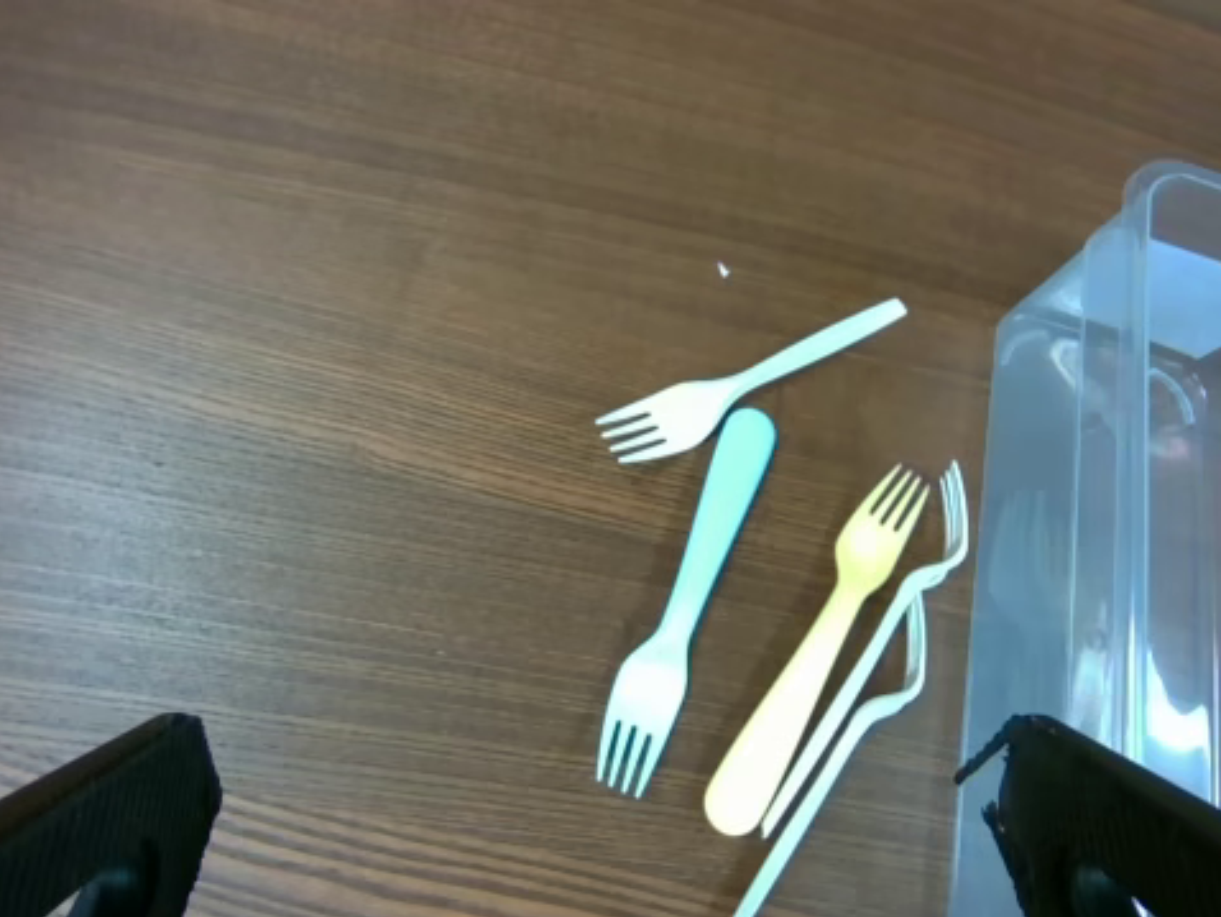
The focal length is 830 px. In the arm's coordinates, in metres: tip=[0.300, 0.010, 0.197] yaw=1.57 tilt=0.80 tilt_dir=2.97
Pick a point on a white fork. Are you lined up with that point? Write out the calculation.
White fork: at (670, 420)
Going straight down, the gripper lands at: (503, 750)
Offset right in the image ≈ 0.061 m
Offset up in the image ≈ 0.128 m
Image right, in the arm's axes = (cos(yaw), sin(yaw)) = (cos(1.57), sin(1.57)) = (0.001, 1.000)
Image up, in the arm's axes = (-sin(yaw), cos(yaw)) = (-1.000, 0.001)
Move = offset right · image right + offset up · image up = 0.061 · (0.001, 1.000) + 0.128 · (-1.000, 0.001) = (-0.128, 0.061) m
Goal = tip + move = (0.300, 0.010) + (-0.128, 0.061) = (0.172, 0.071) m
Distance to move = √((-0.128)² + 0.061²) = 0.142 m
Lined up (within 0.02 m)? 0.142 ≥ 0.02, so no
